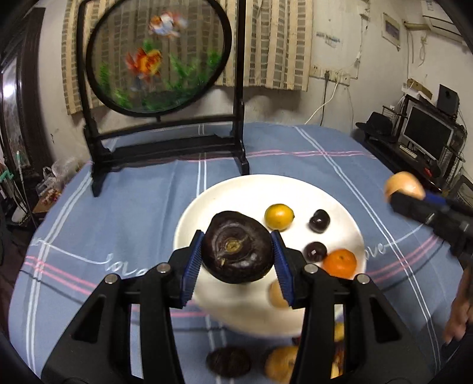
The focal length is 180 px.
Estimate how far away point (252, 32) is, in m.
0.649
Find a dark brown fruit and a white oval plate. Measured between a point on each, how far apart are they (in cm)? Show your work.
Dark brown fruit: at (237, 245), depth ≈ 10.0 cm
White oval plate: at (244, 307), depth ≈ 16.7 cm
Difference in the image plane ≈ 9.8 cm
Depth difference = 16.7 - 10.0 = 6.7 cm
Straight-line distance = √(difference in the image plane² + depth difference²) = √(9.8² + 6.7²) = 11.9 cm
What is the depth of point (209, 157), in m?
0.431
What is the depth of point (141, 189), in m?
0.324
